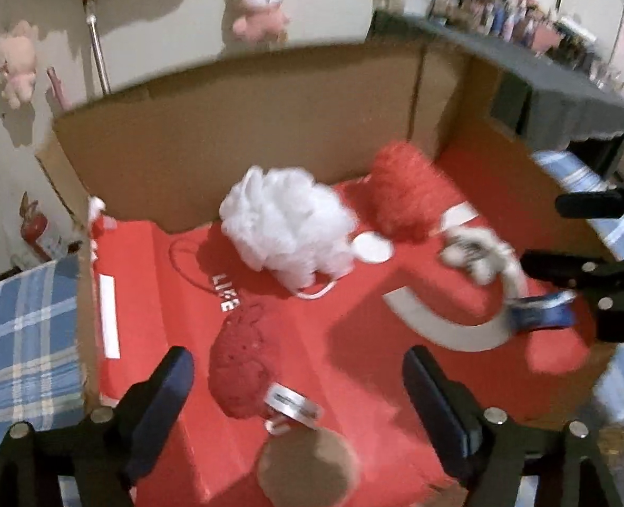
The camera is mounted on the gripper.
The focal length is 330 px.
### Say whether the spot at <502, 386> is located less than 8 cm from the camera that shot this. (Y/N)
N

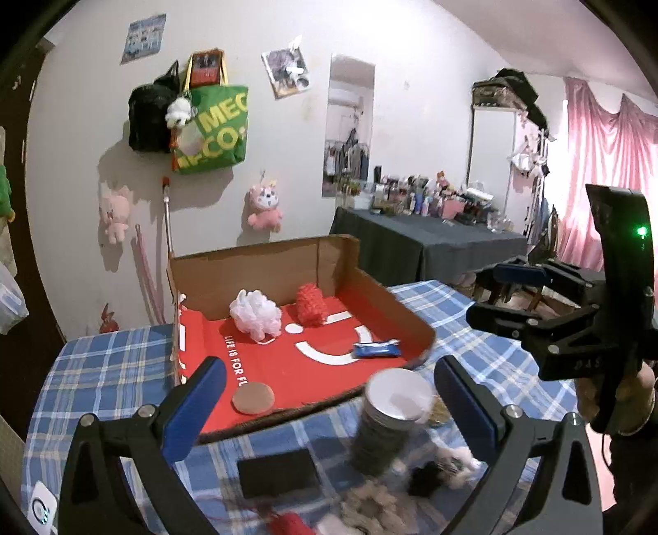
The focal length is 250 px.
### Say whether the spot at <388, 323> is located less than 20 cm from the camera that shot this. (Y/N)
N

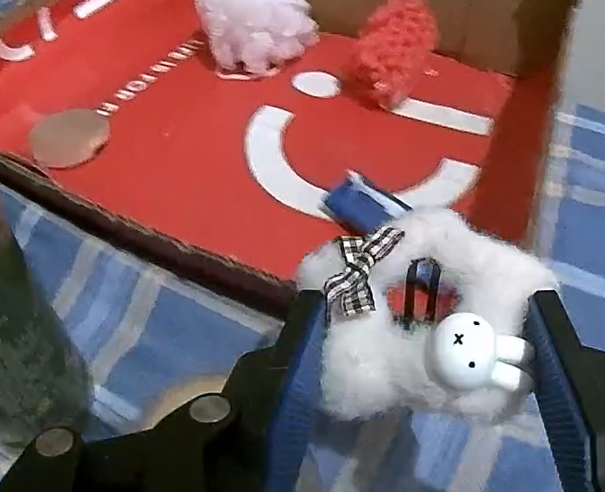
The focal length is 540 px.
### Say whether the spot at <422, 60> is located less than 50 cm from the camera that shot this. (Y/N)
Y

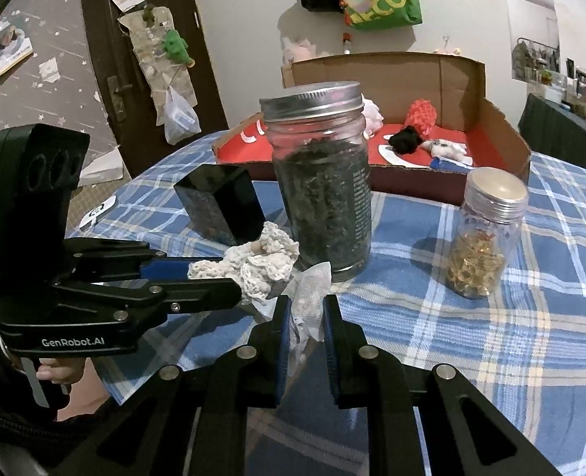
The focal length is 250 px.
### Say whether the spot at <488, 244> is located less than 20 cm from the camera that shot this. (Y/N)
Y

